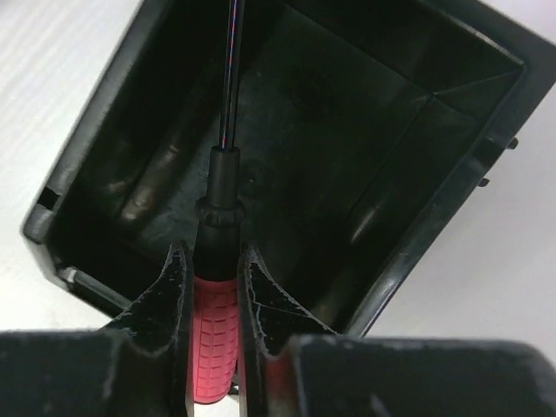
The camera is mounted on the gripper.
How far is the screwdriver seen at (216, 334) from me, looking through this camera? 130 mm
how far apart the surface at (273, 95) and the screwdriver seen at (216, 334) 125 mm
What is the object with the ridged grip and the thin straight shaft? It looks like a screwdriver.
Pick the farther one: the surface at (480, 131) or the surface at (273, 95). The surface at (273, 95)
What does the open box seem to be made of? It seems to be made of plastic.
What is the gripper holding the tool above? It is holding the tool above an open black bin.
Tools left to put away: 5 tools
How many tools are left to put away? 5 tools
